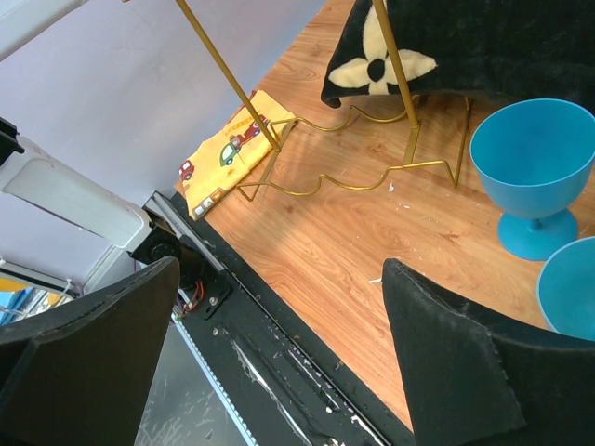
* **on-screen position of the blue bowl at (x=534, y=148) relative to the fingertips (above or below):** above
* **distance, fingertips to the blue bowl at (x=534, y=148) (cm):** 29.1
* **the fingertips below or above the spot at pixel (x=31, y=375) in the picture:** above
